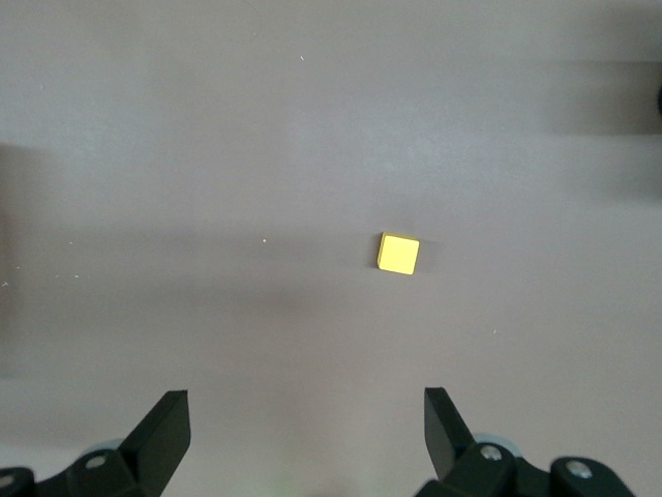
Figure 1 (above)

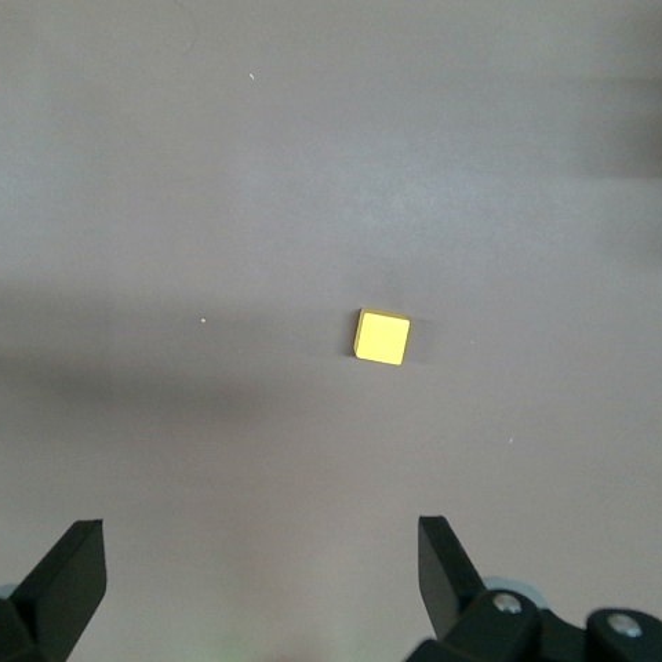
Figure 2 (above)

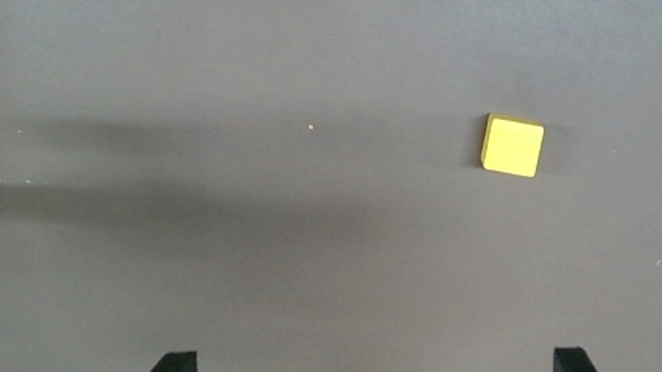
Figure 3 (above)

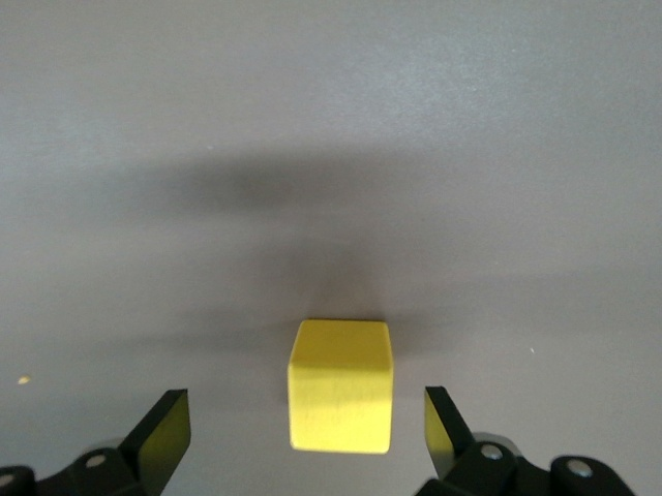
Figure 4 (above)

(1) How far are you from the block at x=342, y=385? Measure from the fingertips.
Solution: It measures 1.2 in.
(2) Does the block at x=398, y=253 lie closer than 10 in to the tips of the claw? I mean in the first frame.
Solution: nope
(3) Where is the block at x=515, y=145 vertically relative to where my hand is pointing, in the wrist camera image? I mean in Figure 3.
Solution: About 0.3 in up.
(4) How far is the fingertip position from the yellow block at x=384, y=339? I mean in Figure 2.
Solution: approx 16.8 in
